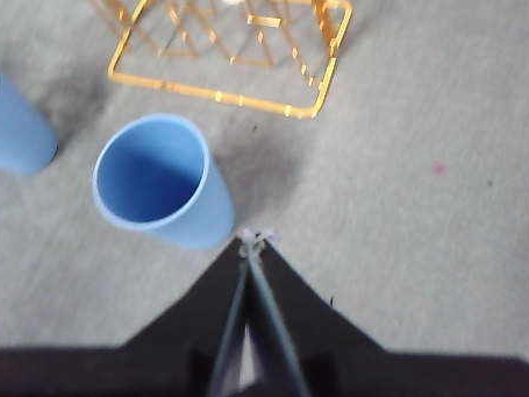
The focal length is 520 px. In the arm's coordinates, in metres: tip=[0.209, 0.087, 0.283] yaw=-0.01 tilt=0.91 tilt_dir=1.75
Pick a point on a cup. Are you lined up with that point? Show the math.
Cup: at (158, 184)
Where the gripper would land if lowered straight down: (341, 376)
Offset right in the picture: about -0.132 m
Offset up in the picture: about 0.139 m
Picture right, in the arm's axes = (cos(yaw), sin(yaw)) = (cos(-0.01), sin(-0.01)) = (1.000, -0.010)
Picture up, in the arm's axes = (-sin(yaw), cos(yaw)) = (0.010, 1.000)
Move = offset right * picture right + offset up * picture up = -0.132 * (1.000, -0.010) + 0.139 * (0.010, 1.000) = (-0.131, 0.140) m
New position = tip + move = (0.209, 0.087) + (-0.131, 0.140) = (0.078, 0.227) m
Distance to move = sqrt((-0.131)^2 + 0.140^2) = 0.192 m
Lined up (within 0.02 m)? 0.192 >= 0.02, so no
